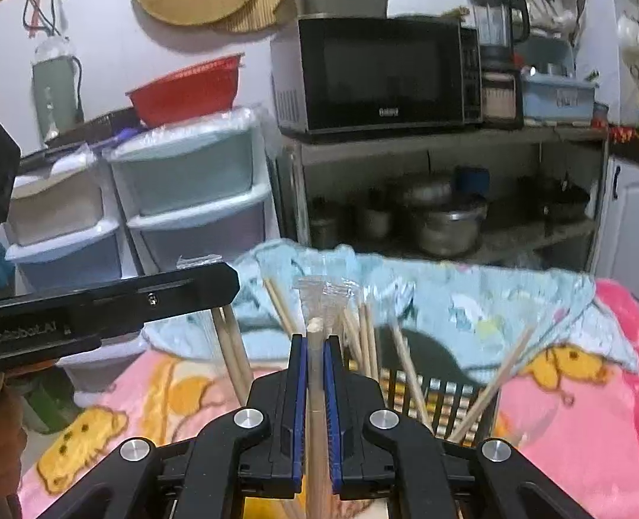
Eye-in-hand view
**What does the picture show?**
A black gripper holds a plastic-wrapped wooden stick above a colourful cloth, with a microwave, shelves and storage drawers behind.

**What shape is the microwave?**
A rectangular box

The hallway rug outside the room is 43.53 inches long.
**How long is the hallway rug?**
43.53 inches

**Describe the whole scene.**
A black two-fingered gripper holds a plastic-wrapped wooden stick in front of a dark slotted basket with more sticks. They are over a pink cloth with yellow cartoon animals, and a light blue cloth lies behind. In the background are plastic drawers, a red basket, and a metal shelf with pots, a microwave and a blender.

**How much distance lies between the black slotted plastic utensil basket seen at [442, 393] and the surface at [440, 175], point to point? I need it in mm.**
894 mm

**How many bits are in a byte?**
Eight bits

